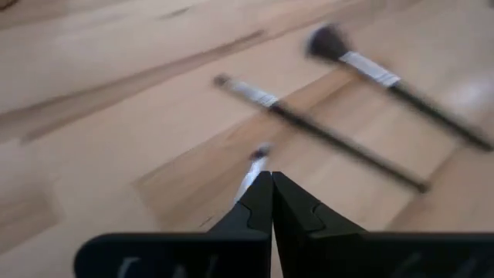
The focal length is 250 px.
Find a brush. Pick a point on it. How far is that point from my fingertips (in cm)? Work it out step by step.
Where the fingertips would meet: pixel (272, 185), depth ≈ 11.0 cm
Brush: pixel (249, 92), depth ≈ 15.5 cm
Ahead = object depth - fingertip depth = 15.5 - 11.0 = 4.5 cm
Right of the fingertips ≈ -1.0 cm
Down from the fingertips ≈ -4.9 cm
Distance = sqrt(ahead^2 + right^2 + down^2) = sqrt(4.5^2 + (-1.0)^2 + (-4.9)^2) = 6.7 cm
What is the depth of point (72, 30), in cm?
14.7
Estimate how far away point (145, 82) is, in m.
0.14
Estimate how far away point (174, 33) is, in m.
0.16
